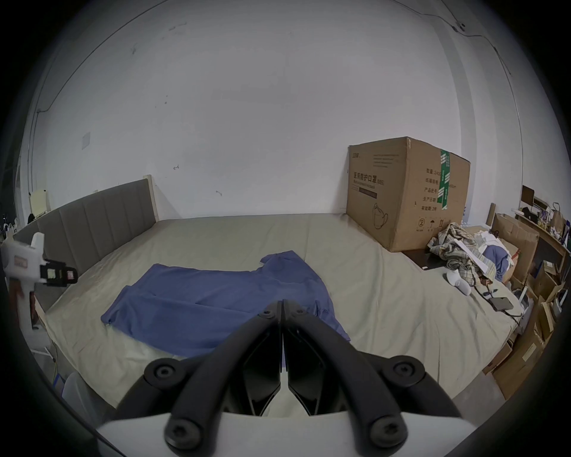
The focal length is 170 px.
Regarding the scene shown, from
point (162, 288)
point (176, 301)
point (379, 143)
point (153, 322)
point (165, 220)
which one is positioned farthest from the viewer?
point (165, 220)

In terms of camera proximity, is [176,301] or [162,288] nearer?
[176,301]

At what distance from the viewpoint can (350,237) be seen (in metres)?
0.80

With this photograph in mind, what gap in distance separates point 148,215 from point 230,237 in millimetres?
804

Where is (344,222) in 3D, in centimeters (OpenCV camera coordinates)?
(36.8, -4.2, 101.7)

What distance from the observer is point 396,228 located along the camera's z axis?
2.043 feet

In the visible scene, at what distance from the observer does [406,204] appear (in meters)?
0.58

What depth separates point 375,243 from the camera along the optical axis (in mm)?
742

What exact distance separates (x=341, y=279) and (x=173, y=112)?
1479 mm

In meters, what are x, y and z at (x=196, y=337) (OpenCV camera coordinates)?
(-0.204, 0.249, 0.301)

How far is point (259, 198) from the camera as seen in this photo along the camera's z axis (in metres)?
1.15

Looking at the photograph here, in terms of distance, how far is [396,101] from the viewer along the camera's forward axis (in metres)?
0.86

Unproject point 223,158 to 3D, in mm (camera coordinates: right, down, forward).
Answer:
(-426, -480, 1039)

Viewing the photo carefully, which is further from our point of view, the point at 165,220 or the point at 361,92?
the point at 165,220

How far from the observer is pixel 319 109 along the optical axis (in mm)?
930

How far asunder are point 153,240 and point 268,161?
0.88m

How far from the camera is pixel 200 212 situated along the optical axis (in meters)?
1.18

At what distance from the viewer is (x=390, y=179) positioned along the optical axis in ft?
2.11

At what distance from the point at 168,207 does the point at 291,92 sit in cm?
124.6

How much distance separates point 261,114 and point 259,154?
278mm

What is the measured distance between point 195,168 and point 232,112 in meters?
0.47

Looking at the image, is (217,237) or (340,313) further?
(217,237)

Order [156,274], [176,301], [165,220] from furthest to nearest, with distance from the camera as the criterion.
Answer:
[165,220], [156,274], [176,301]
